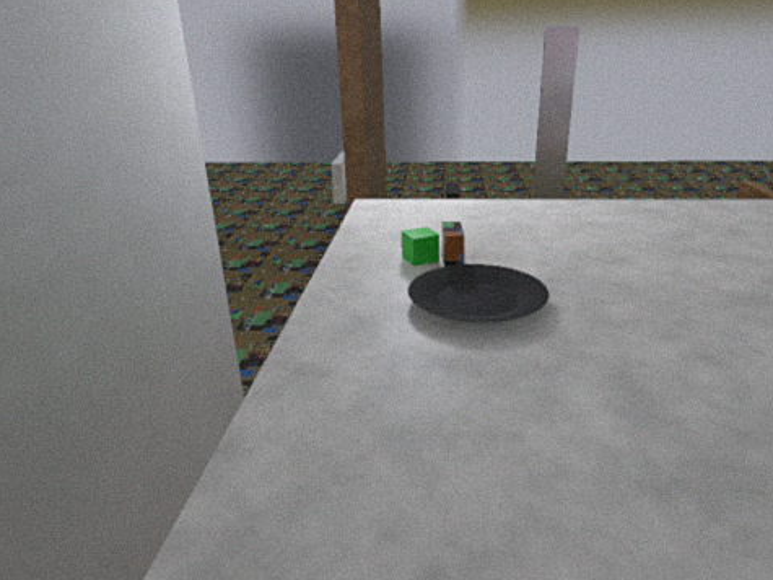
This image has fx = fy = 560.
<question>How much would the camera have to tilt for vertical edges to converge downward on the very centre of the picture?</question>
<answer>around 66 deg</answer>
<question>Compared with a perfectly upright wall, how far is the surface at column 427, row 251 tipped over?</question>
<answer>around 0 deg</answer>
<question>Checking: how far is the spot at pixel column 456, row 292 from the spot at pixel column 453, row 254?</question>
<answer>around 9.5 centimetres</answer>
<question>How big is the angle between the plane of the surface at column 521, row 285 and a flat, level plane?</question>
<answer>around 19 deg</answer>
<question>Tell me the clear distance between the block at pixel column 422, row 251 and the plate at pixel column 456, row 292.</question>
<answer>around 6.2 centimetres</answer>
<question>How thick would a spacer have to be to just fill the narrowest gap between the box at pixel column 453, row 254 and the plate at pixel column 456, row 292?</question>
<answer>around 1.9 centimetres</answer>
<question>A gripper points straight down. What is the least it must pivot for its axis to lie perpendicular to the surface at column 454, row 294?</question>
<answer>around 1 deg</answer>
